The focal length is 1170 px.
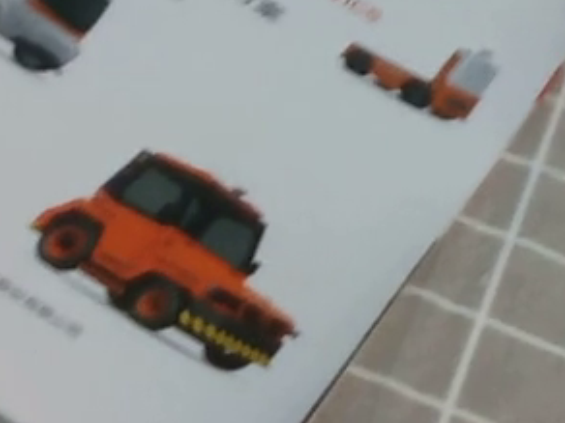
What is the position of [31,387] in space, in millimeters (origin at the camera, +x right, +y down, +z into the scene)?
(-71, 50, 335)

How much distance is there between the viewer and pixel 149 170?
397 mm

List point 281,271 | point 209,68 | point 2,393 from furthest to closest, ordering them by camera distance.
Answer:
point 209,68, point 281,271, point 2,393

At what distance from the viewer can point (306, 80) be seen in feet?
1.45

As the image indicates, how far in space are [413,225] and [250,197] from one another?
0.06m

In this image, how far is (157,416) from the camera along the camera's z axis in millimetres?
335

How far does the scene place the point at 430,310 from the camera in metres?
0.38

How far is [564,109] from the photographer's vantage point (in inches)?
18.13

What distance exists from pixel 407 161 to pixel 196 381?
4.96 inches

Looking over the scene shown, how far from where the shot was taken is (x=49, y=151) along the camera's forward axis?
15.50 inches

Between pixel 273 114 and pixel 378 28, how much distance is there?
7.0 centimetres

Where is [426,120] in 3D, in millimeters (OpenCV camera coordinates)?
(54, -34, 440)

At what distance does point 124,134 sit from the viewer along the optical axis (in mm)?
405

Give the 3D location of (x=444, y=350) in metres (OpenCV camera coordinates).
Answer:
(0.052, 0.045, 0.373)

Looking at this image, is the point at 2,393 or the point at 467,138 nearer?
the point at 2,393

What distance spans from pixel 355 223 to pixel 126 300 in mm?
86

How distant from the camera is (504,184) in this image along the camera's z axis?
428mm

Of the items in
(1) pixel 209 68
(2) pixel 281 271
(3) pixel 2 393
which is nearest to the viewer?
(3) pixel 2 393

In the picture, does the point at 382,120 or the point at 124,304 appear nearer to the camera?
the point at 124,304

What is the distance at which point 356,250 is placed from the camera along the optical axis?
39.2cm

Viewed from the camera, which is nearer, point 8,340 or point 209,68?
point 8,340

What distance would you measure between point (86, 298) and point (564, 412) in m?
0.15

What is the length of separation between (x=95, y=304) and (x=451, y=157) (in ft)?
0.48
